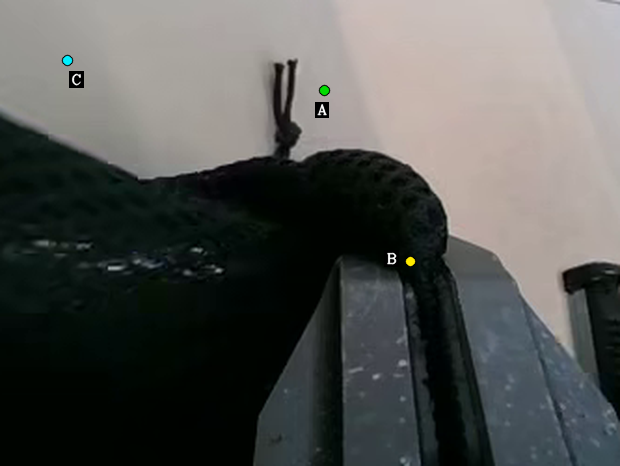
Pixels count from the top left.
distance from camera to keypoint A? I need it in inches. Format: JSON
{"result_in": 9.2}
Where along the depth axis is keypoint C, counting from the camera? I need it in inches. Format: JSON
{"result_in": 6.7}
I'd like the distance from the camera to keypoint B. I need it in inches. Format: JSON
{"result_in": 2.9}
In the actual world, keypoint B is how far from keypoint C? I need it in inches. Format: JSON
{"result_in": 4.9}
